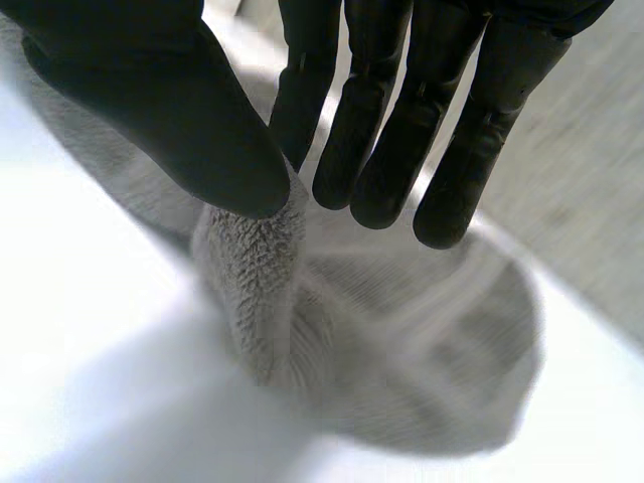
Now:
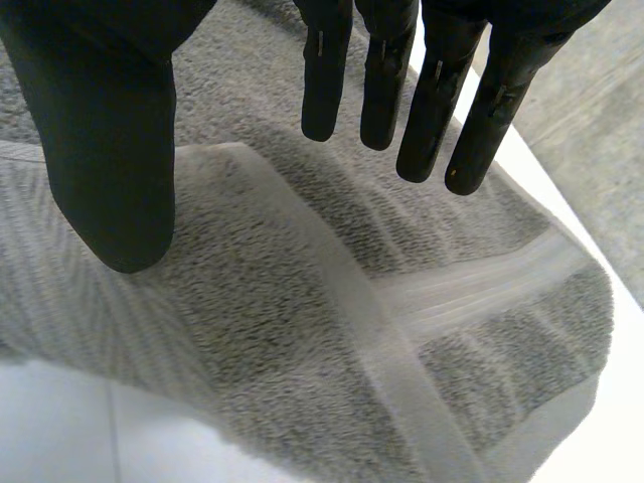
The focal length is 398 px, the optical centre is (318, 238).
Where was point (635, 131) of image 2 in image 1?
hidden
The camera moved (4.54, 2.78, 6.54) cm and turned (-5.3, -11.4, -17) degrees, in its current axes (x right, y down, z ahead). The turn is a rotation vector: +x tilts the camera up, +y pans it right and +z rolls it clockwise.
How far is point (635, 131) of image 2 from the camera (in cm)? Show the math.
Same point in image 1: hidden, so can't triangulate
Depth by eye ≈ 45.8 cm
